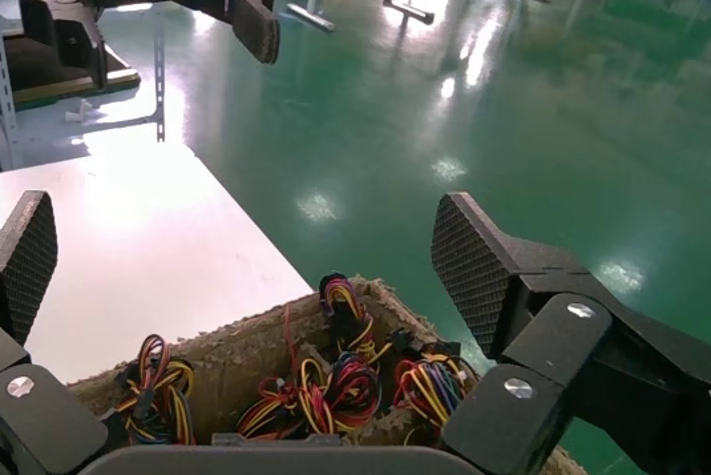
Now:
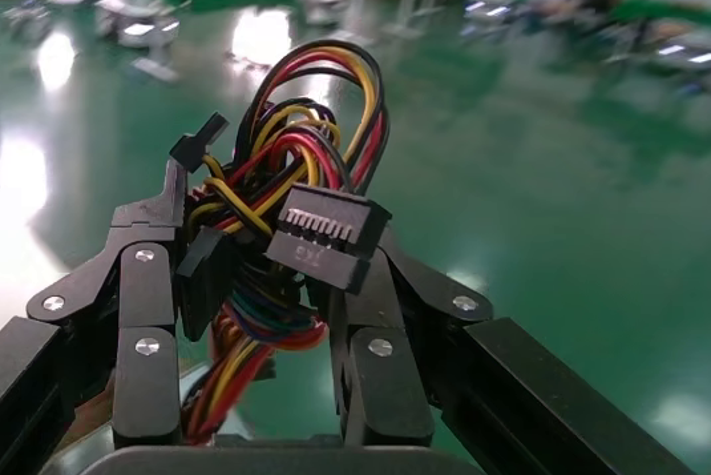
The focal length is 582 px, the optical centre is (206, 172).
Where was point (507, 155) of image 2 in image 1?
[710, 131]
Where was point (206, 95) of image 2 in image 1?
[362, 43]
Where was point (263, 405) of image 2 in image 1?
hidden
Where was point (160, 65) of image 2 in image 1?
[314, 10]
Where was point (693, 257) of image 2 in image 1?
out of view
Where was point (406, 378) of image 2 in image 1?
on the gripper
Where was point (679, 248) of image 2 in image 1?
out of view
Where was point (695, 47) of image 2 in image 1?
out of view
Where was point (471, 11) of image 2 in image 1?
out of view
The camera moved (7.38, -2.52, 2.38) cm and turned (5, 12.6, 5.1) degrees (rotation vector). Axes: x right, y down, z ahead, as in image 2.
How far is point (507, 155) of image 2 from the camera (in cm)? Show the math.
In image 1: (710, 131)
Lens distortion: small
Corrected for the turn = (710, 131) rotated by (-5, -12.6, -5.1) degrees = (515, 151)
Shift in x = 515 - 507 = 8 px, too small to triangulate
Estimated depth ≈ 317.0 cm
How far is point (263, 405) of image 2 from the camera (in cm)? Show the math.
In image 1: hidden, so can't triangulate
Estimated depth ≈ 152.2 cm
